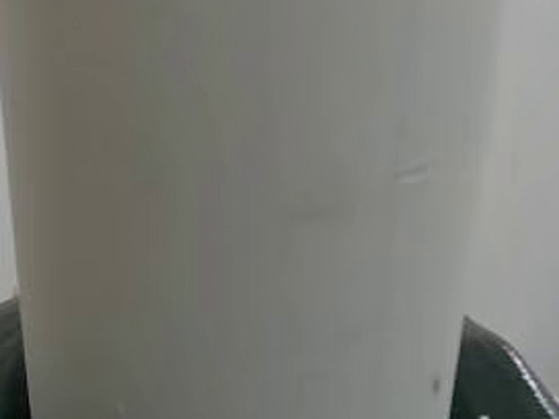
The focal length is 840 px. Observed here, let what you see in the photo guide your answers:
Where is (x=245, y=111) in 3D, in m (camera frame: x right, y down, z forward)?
(-0.002, -0.006, 0.053)

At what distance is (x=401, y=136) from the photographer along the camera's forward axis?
5.7 cm

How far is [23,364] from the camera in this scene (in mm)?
67

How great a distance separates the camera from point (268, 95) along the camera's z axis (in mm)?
53

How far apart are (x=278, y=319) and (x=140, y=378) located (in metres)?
0.01

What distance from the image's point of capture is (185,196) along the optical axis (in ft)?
0.17

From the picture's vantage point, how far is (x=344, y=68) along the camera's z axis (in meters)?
0.05

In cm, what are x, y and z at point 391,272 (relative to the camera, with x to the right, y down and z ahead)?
(0.7, 0.4, 5.8)

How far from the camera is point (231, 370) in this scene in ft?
0.18

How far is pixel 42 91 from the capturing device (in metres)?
0.06

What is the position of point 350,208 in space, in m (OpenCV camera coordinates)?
(0.004, 0.000, 0.056)

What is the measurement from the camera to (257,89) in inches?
2.08

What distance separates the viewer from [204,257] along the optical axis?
0.05 meters

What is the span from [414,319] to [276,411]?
0.01 metres

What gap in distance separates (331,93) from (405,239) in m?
0.01
